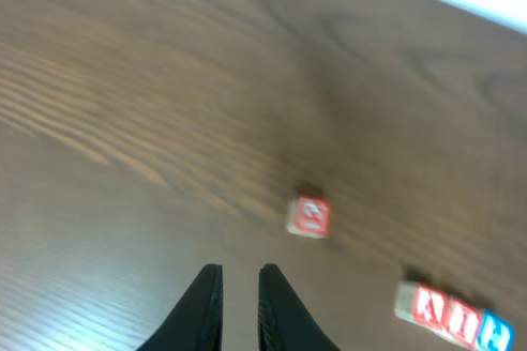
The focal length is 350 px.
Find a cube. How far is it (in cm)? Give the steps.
Pixel: (307, 224)
Opposite edges: (289, 214), (329, 219)
Size in pixels = √((329 − 289)² + (219 − 214)²) = 40 px
True size ≈ 3.7 cm
Distance = focal length × true size ÷ size in pixels = 350 × 3.7 ÷ 40 = 32.4 cm
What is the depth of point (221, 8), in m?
0.40
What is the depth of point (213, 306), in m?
0.08
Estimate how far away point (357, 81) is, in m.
0.39
